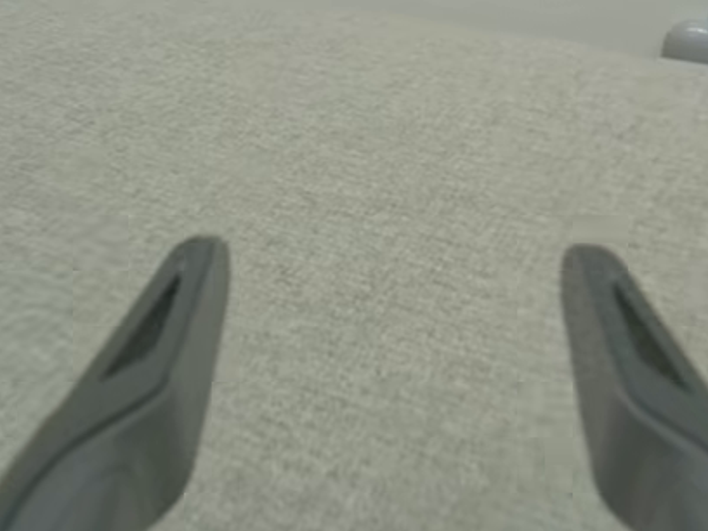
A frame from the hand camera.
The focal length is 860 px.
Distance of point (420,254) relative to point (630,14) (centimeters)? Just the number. 42.0
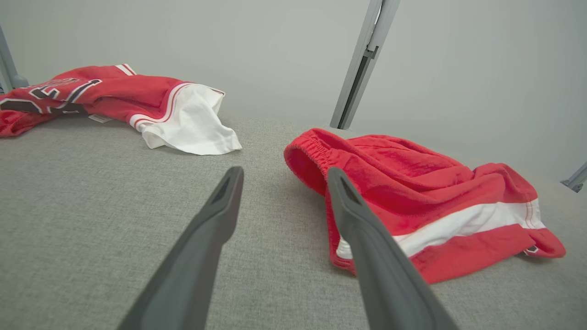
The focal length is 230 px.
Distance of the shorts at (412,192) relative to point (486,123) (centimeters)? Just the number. 79.6
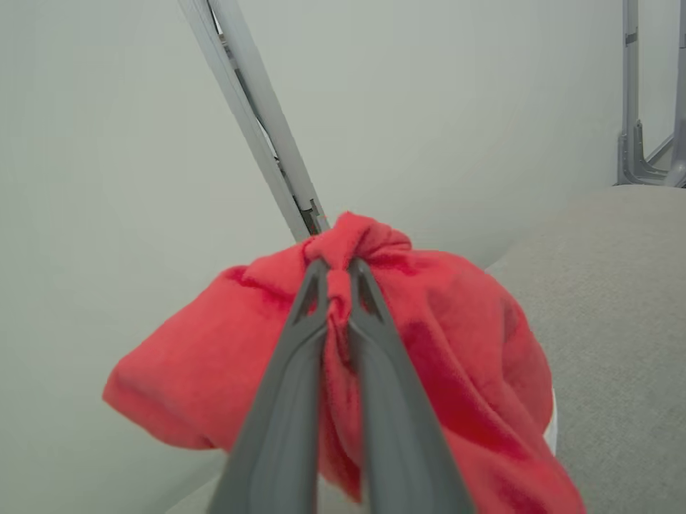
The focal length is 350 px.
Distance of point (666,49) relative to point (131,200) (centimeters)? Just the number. 131.4
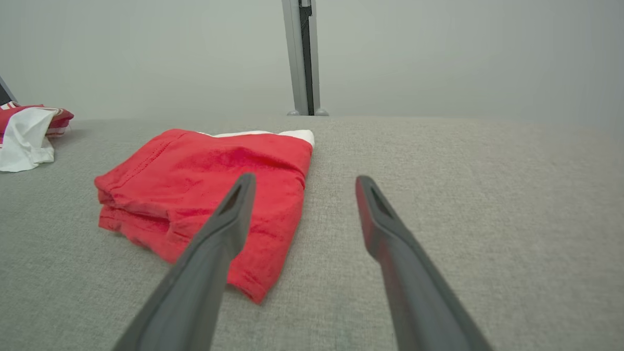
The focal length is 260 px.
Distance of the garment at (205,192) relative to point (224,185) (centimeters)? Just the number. 1.4
